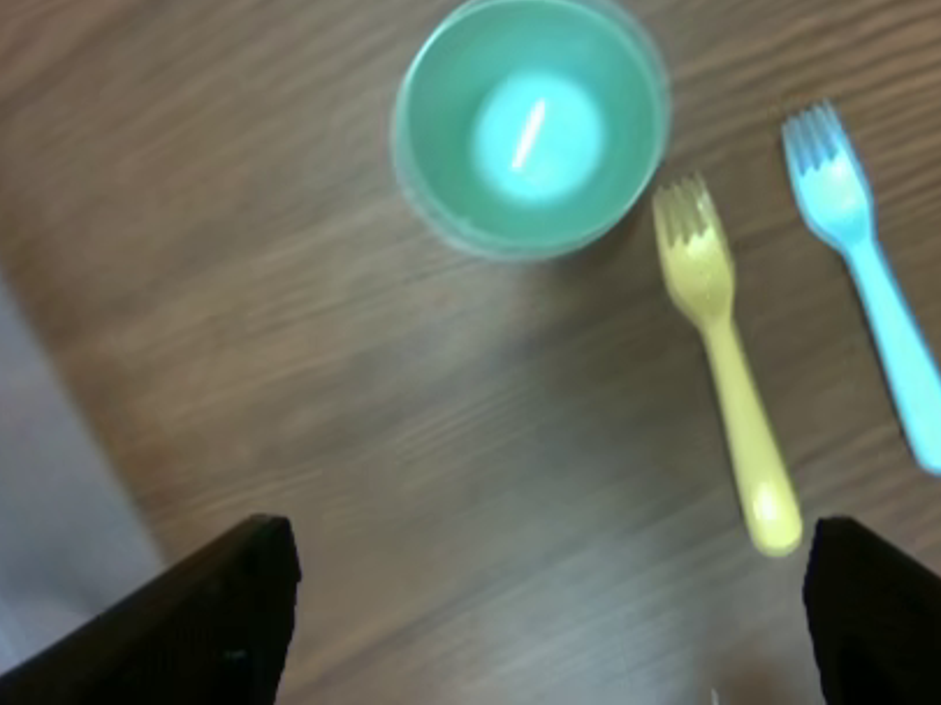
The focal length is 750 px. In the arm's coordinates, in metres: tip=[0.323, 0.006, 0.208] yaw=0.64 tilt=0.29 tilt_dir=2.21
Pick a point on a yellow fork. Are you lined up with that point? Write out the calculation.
Yellow fork: pixel (691, 237)
Spot straight below the gripper: (540, 295)
Error right in the picture ≈ 0.059 m
Error up in the picture ≈ 0.024 m
Picture right, in the arm's axes = (cos(yaw), sin(yaw)) = (cos(0.64), sin(0.64)) = (0.802, 0.597)
Picture up, in the arm's axes = (-sin(yaw), cos(yaw)) = (-0.597, 0.802)
Move = error right × picture right + error up × picture up = 0.059 × (0.802, 0.597) + 0.024 × (-0.597, 0.802) = (0.033, 0.054) m
New position = tip + move = (0.323, 0.006) + (0.033, 0.054) = (0.356, 0.060) m
Distance to move = √(0.033² + 0.054²) = 0.063 m
Lined up (within 0.02 m)? 0.063 ≥ 0.02, so no
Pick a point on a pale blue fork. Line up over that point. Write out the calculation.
Pale blue fork: pixel (830, 186)
Spot straight below the gripper: (540, 295)
Error right in the picture ≈ 0.111 m
Error up in the picture ≈ 0.046 m
Picture right, in the arm's axes = (cos(yaw), sin(yaw)) = (cos(0.64), sin(0.64)) = (0.802, 0.597)
Picture up, in the arm's axes = (-sin(yaw), cos(yaw)) = (-0.597, 0.802)
Move = error right × picture right + error up × picture up = 0.111 × (0.802, 0.597) + 0.046 × (-0.597, 0.802) = (0.062, 0.103) m
New position = tip + move = (0.323, 0.006) + (0.062, 0.103) = (0.385, 0.109) m
Distance to move = √(0.062² + 0.103²) = 0.120 m
Lined up to begin with (within 0.02 m)? 0.120 ≥ 0.02, so no
